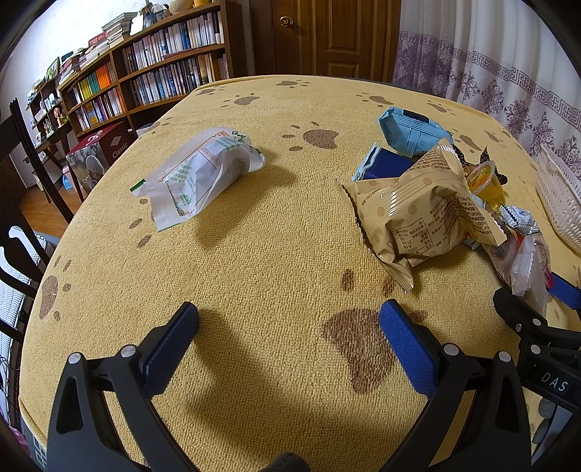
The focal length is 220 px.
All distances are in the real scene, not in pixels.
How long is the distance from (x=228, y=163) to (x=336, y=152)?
106mm

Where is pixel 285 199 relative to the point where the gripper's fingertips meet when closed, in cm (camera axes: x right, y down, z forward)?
(-0.2, -6.4, 3.2)

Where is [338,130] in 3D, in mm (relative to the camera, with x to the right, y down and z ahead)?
(57, -123, 228)

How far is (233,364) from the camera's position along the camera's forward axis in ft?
0.320

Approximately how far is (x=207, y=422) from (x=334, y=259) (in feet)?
0.386

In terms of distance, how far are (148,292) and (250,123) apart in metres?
0.220

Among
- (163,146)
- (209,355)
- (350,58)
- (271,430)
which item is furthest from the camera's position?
(350,58)

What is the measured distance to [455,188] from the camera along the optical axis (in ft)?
0.296

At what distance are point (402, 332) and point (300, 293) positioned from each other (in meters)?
0.059

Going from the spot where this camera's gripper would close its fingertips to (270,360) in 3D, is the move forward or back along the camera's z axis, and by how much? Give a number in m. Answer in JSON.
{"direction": "back", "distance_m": 0.031}

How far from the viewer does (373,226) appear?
11.3 cm

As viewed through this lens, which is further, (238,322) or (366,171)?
(366,171)

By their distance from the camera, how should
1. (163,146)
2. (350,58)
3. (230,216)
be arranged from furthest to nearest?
1. (350,58)
2. (163,146)
3. (230,216)

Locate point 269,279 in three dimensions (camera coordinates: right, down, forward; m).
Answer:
(-0.011, 0.023, 0.126)

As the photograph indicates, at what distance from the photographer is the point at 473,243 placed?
12.7 centimetres

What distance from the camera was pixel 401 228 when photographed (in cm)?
10.5

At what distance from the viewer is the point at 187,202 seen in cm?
14.4

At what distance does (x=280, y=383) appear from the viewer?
0.092m

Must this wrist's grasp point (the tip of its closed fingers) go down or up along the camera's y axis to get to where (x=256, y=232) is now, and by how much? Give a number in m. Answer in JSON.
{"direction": "up", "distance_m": 0.039}

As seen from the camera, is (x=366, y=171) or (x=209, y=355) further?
(x=366, y=171)

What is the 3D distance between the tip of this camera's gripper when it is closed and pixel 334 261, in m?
0.035

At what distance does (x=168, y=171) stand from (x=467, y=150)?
1.198 feet

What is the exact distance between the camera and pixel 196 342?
0.103 meters

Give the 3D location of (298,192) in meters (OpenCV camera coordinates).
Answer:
(0.008, -0.036, 0.167)

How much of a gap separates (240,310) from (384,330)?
78mm

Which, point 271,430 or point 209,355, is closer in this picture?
point 271,430

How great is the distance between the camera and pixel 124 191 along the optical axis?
0.185 m
